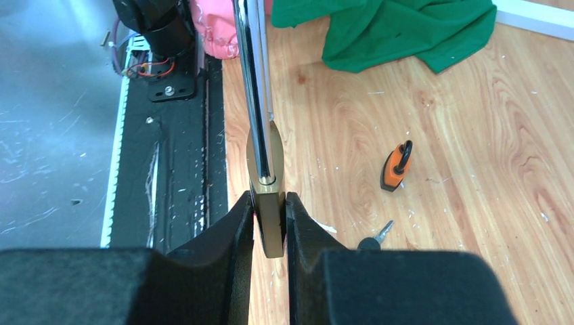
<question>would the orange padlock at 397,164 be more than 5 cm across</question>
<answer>No</answer>
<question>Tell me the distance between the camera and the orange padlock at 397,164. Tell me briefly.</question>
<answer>Somewhere near 31.2 cm.</answer>
